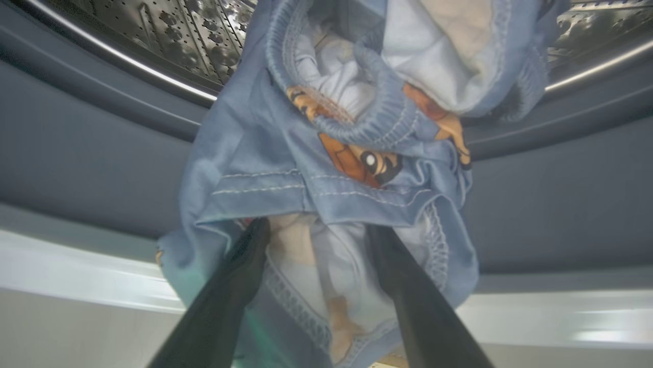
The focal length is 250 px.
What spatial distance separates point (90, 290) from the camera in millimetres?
138

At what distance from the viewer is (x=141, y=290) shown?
0.490ft

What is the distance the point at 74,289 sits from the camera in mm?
134

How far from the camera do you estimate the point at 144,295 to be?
0.492ft

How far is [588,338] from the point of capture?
11.4cm

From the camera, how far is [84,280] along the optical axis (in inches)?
5.35
